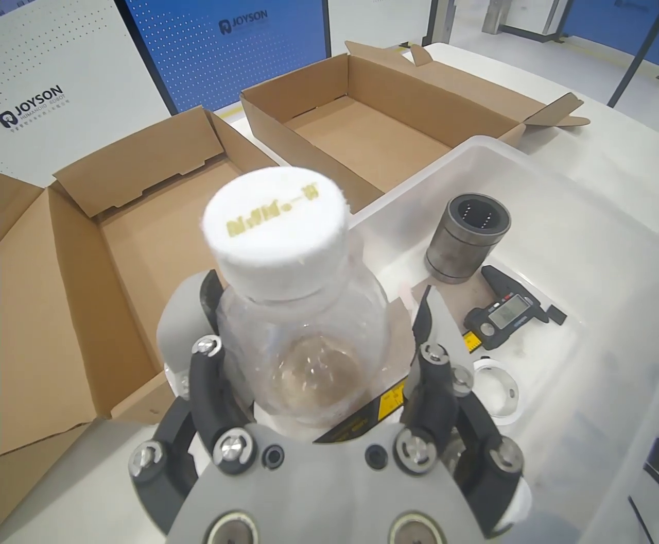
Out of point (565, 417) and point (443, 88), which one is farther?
point (443, 88)

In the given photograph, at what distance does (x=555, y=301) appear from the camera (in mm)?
232

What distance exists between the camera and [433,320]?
0.346ft

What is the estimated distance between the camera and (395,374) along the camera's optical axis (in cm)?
20.4

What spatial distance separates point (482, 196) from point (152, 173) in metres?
0.397

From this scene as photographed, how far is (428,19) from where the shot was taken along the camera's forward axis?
247.2cm

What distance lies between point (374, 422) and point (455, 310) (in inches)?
4.95

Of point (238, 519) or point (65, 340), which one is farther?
point (65, 340)

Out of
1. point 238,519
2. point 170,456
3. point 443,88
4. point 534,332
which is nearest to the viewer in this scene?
point 238,519

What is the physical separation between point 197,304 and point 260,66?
260.5 cm

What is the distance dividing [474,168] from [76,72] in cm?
232.0

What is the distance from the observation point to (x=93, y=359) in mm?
168

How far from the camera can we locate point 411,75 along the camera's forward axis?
34.6 cm

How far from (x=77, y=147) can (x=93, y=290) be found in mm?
2240

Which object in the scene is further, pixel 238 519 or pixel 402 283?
pixel 402 283

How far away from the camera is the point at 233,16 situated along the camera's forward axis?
1603 mm

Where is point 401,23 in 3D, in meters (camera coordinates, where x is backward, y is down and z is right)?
(-2.346, -2.668, 0.791)

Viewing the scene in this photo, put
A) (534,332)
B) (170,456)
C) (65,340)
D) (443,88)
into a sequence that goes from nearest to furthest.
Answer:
1. (170,456)
2. (65,340)
3. (534,332)
4. (443,88)

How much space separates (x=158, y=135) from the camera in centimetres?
30.9

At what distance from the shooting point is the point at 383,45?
2.419 m

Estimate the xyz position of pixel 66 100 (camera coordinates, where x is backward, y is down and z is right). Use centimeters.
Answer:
(-138.0, -115.5, -163.2)

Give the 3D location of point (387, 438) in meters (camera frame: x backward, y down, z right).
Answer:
(-0.062, 0.040, 0.016)

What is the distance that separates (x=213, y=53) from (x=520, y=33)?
12.612ft
